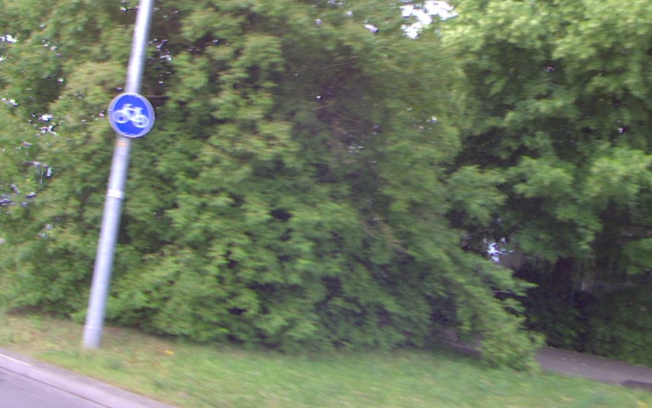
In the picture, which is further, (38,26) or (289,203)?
(38,26)

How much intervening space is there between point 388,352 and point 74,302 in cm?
409

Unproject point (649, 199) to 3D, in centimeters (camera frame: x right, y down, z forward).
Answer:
(570, -7, 1187)

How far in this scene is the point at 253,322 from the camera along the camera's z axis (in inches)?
302

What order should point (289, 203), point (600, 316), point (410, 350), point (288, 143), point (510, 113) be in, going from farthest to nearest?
point (600, 316), point (510, 113), point (410, 350), point (289, 203), point (288, 143)

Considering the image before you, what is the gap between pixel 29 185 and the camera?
7.68m

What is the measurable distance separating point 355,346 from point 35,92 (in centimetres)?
512

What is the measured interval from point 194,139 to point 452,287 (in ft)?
13.4

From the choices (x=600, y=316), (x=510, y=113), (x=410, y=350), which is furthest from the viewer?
(x=600, y=316)

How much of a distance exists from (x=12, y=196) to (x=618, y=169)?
27.5ft

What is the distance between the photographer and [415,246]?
28.3 ft

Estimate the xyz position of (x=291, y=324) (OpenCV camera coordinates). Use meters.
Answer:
(-0.38, 1.27, 7.36)

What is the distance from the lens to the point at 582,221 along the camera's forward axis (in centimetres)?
1119

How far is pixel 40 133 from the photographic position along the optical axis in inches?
335

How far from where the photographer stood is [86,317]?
7.52 meters

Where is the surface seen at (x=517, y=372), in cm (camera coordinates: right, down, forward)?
(265, 225, 922)

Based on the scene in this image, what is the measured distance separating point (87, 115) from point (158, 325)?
2.40m

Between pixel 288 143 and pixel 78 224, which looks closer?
pixel 288 143

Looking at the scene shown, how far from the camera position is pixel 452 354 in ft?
31.3

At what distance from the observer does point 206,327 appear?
7388 mm

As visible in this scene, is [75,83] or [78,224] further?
[78,224]

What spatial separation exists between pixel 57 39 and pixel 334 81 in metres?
3.45

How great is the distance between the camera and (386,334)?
29.4 ft
